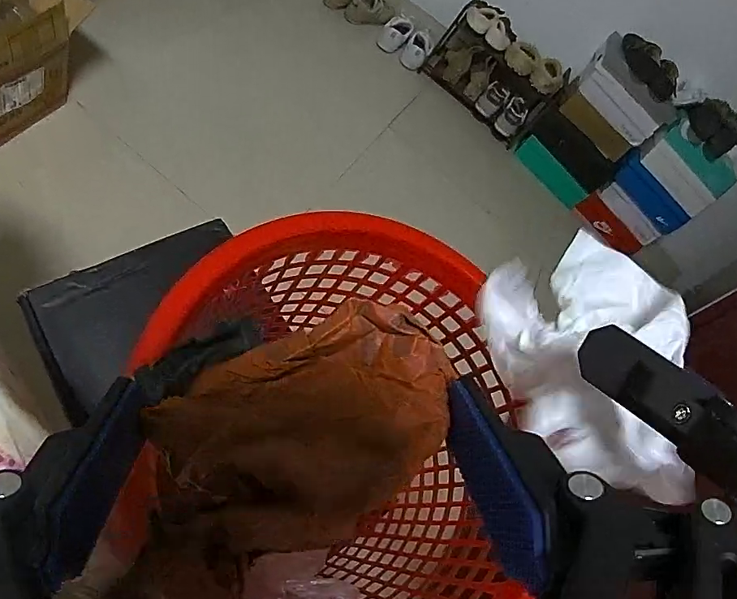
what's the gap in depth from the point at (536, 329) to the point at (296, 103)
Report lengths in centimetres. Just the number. 100.8
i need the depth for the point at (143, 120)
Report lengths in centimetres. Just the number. 95.3
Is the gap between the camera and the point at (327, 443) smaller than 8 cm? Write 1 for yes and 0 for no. 0
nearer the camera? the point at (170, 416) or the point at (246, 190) point at (170, 416)
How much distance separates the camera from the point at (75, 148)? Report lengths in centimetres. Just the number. 84.7
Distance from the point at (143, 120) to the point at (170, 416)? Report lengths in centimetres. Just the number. 104.1
